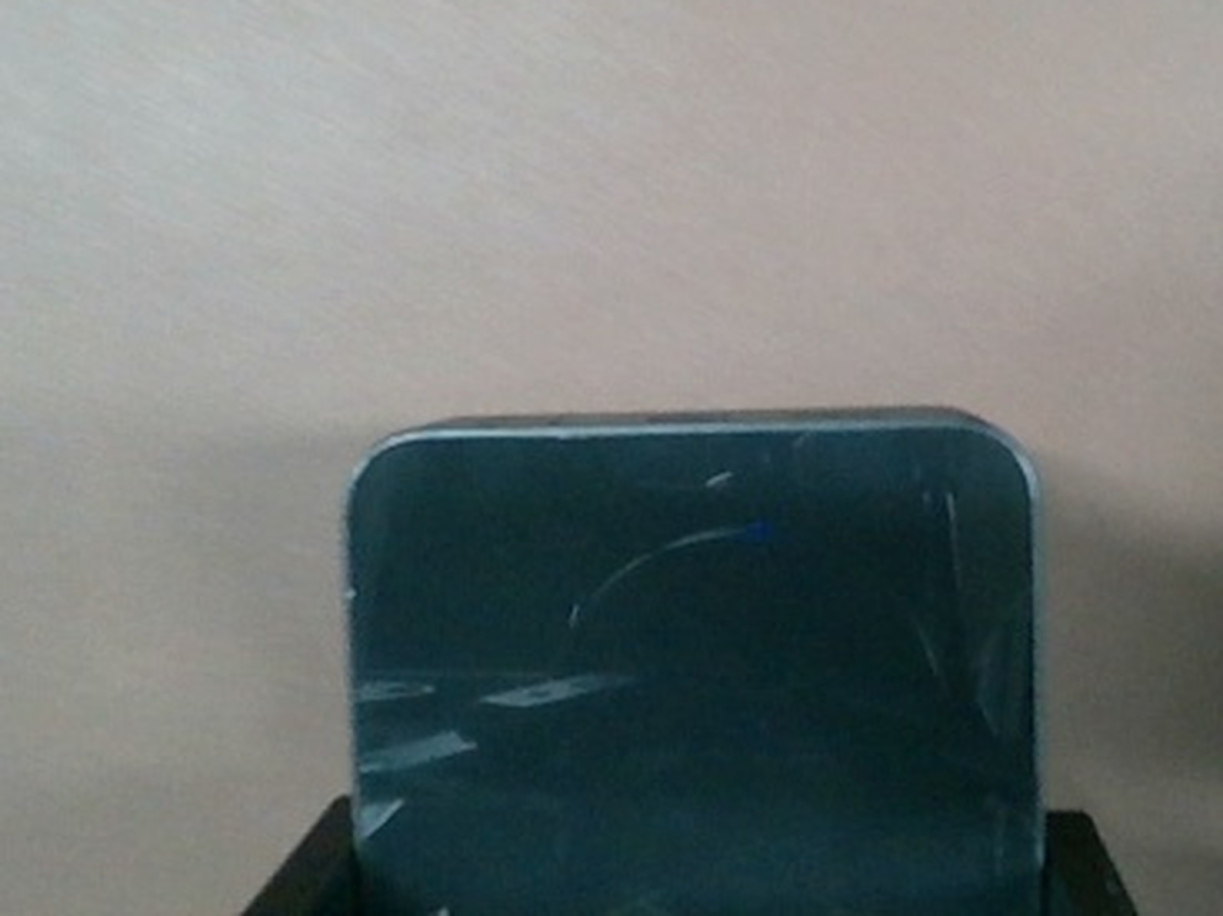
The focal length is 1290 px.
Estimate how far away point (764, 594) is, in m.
0.135
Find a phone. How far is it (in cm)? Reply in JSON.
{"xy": [691, 681], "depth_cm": 13.5}
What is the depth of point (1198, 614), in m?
0.174
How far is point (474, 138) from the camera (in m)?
0.169
